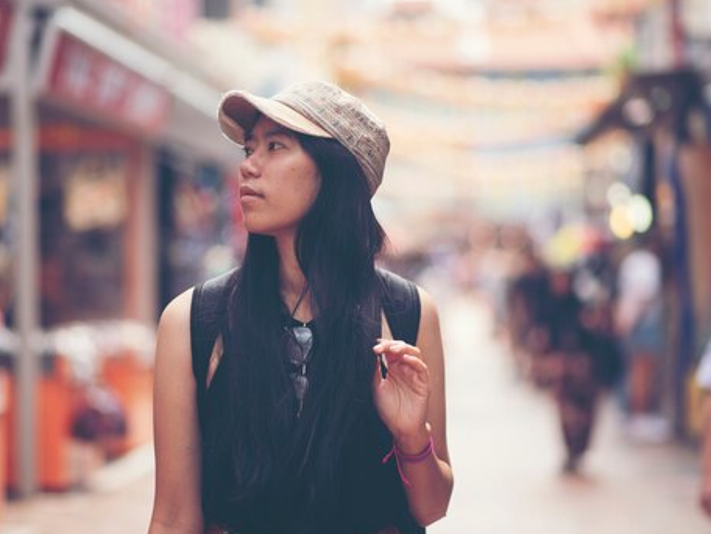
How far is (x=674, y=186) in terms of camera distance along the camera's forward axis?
13.5 metres

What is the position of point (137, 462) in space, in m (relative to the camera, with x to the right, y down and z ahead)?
(-1.91, 1.72, 11.98)

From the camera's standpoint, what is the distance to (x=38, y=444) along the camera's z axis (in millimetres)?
10153

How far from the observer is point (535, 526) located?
9.09 meters

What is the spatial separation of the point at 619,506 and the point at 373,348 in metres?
7.61

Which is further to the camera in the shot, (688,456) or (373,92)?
(373,92)

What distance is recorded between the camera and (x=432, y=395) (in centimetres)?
284

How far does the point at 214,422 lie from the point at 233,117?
633mm

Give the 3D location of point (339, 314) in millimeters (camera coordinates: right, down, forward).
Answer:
(-33, 95, 2730)

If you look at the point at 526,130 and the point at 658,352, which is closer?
the point at 658,352

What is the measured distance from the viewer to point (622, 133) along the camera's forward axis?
1716 centimetres

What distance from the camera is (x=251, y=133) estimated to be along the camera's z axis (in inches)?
112

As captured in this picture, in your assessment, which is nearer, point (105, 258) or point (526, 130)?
point (105, 258)

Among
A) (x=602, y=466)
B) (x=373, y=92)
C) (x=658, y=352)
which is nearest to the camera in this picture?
(x=602, y=466)

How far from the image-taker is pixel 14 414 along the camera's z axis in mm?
9771

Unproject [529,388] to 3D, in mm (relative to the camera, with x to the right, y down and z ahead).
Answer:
(2574, 1789, 20152)

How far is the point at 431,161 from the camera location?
31.7 meters

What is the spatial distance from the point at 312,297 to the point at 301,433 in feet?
0.94

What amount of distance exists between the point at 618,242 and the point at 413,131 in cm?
723

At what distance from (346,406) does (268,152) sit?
0.55 metres

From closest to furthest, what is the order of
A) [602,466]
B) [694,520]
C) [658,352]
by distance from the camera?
[694,520] → [602,466] → [658,352]

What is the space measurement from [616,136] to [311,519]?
16646 mm

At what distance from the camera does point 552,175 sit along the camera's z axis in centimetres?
3193
